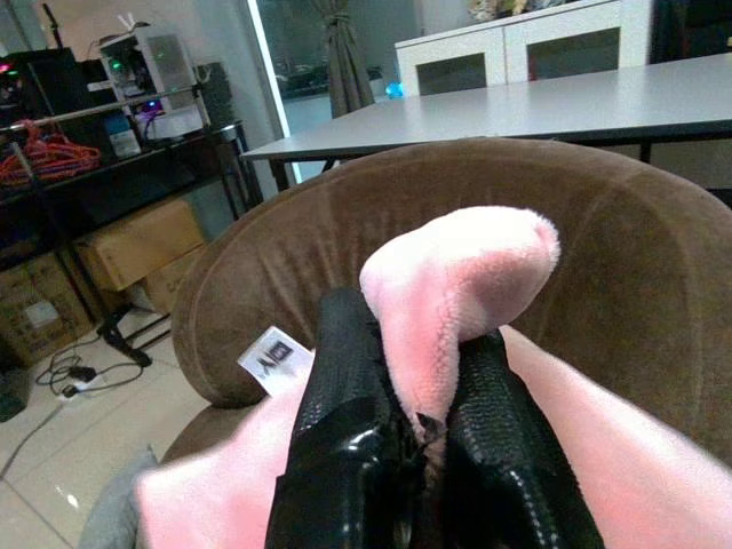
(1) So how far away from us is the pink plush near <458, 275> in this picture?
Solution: 0.061 m
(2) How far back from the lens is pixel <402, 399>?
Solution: 0.061 m
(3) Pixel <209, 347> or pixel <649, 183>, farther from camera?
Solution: pixel <209, 347>
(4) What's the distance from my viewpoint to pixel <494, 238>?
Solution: 0.062 m
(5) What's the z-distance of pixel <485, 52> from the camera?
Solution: 1.358 m
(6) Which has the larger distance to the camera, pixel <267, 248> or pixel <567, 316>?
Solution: pixel <267, 248>
